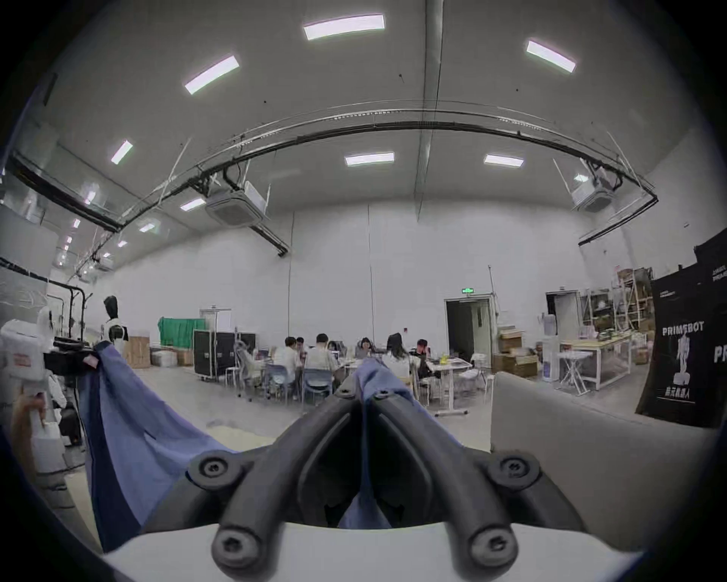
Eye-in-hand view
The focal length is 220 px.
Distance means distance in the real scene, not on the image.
Query: What is the direct line distance between pixel (294,227) and pixel (519,340)?
Result: ~786 cm
Query: What is the direct line distance between pixel (297,263) and pixel (489,283)?
Result: ~605 cm
Query: What is the direct line distance between pixel (214,257) and pixel (363,300)?
Result: ~629 cm
Query: is pixel (313,144) more distant from the lens than pixel (294,227)
Result: No
Query: Which one is more in the foreground, pixel (214,257) or pixel (363,300)?
Result: Pixel (363,300)
Query: Estimate how far from the lens pixel (519,340) is.
Result: ~483 cm
Query: Camera distance of pixel (489,283)?
Result: ~587 cm
Query: What depth does the camera see pixel (297,263) at?
Result: ~675 cm
